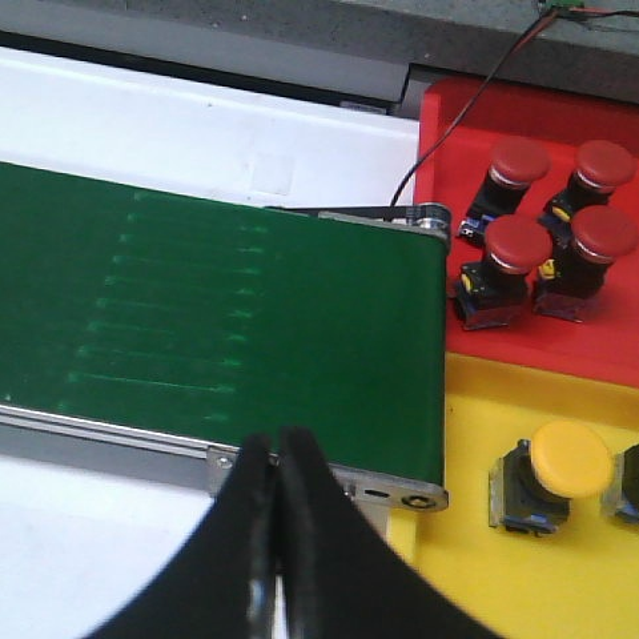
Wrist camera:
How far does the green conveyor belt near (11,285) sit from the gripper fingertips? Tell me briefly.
It's 26.9 cm.
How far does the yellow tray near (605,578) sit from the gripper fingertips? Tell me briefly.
It's 30.7 cm.
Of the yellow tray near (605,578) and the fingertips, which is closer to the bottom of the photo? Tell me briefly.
The yellow tray near (605,578) is closer to the bottom edge than the fingertips.
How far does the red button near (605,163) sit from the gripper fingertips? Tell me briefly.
It's 37.9 cm.
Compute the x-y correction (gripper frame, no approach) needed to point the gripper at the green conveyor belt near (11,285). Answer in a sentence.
The gripper should go 14.0 cm to the left and 4.0 cm down.
